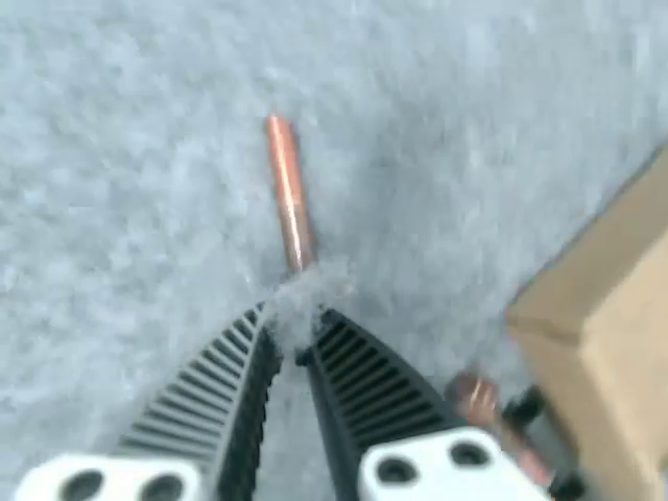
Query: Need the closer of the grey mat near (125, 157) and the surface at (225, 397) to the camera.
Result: The surface at (225, 397).
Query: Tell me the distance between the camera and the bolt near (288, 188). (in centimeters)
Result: 15.2 cm.
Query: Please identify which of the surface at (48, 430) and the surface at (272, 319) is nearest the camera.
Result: The surface at (272, 319).
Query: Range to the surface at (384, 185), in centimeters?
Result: 17.0 cm.
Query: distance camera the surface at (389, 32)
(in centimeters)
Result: 16.8 cm.
